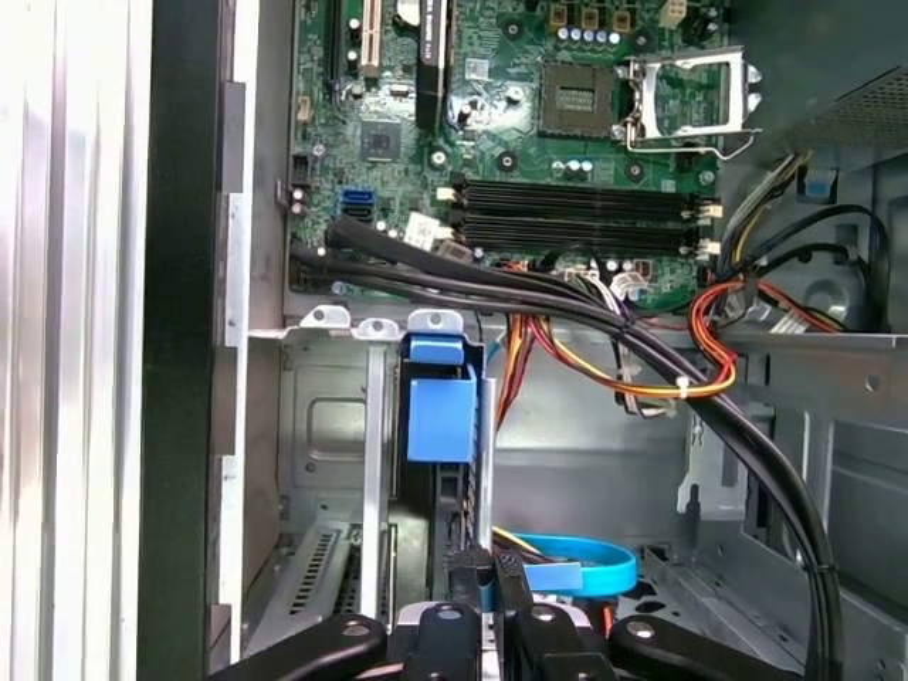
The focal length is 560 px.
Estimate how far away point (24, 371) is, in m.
0.320
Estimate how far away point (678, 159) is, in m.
0.324
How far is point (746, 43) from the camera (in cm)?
31.2
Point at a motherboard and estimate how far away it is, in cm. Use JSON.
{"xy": [458, 124], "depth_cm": 31.3}
